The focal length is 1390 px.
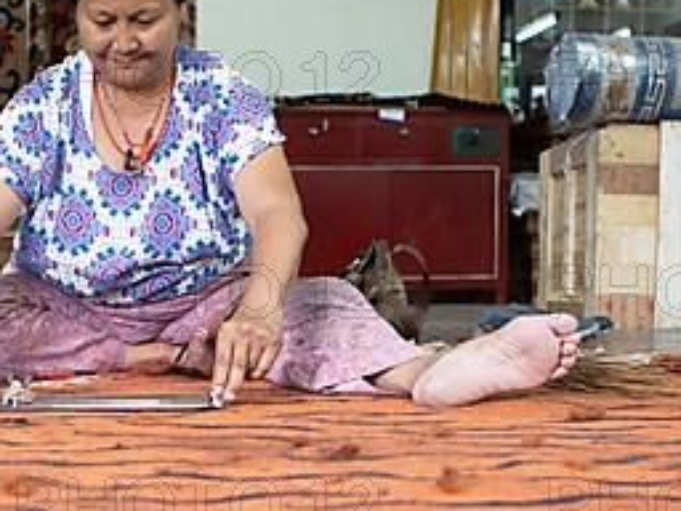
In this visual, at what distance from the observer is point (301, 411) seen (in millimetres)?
2157

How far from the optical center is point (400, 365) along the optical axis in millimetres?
2332

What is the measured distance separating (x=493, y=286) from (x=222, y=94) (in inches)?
156

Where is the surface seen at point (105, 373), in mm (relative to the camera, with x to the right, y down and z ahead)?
(-443, 222, 2596)

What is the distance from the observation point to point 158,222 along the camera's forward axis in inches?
94.1

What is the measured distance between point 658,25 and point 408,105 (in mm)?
1990

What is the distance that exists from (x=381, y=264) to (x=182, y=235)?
2.82 ft

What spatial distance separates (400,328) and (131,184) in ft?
3.05

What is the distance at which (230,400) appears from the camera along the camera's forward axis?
2188 mm

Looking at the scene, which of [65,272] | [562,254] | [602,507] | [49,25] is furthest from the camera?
[49,25]

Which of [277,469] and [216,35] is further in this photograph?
[216,35]

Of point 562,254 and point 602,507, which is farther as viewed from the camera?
point 562,254

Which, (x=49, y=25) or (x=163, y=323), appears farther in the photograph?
(x=49, y=25)

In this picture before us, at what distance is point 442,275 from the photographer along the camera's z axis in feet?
20.3

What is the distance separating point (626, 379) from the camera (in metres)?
2.46

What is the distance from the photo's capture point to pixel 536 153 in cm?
723

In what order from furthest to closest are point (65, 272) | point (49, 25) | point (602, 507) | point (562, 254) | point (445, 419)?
1. point (49, 25)
2. point (562, 254)
3. point (65, 272)
4. point (445, 419)
5. point (602, 507)

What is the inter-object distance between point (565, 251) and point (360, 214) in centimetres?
142

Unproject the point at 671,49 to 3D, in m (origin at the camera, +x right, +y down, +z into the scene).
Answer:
(1.03, -0.64, 4.47)

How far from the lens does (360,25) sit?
692 cm

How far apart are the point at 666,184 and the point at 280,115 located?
7.21 ft

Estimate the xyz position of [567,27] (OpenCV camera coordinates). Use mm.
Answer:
(1185, -1182, 7457)

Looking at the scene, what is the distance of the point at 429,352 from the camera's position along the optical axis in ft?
7.77
